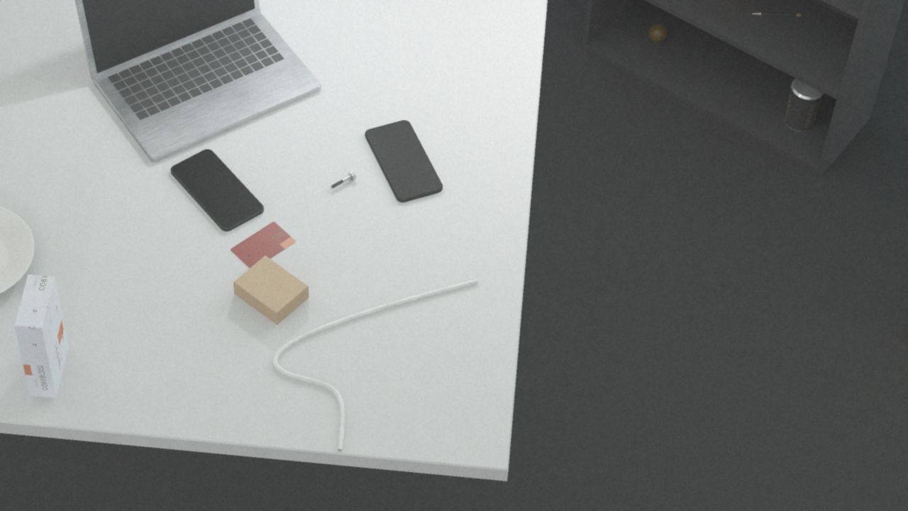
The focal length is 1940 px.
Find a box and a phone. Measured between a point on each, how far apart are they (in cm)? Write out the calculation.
Box: at (271, 289), depth ≈ 284.3 cm
Phone: at (403, 161), depth ≈ 304.2 cm
Gap across the image ≈ 27.4 cm
Depth gap = 304.2 - 284.3 = 19.9 cm
Straight-line distance = √(gap across the image² + depth gap²) = √(27.4² + 19.9²) = 33.9 cm
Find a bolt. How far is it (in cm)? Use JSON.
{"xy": [350, 176], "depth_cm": 301.5}
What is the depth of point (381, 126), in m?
3.087
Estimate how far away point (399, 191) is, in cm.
300.1
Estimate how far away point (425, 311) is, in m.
2.865
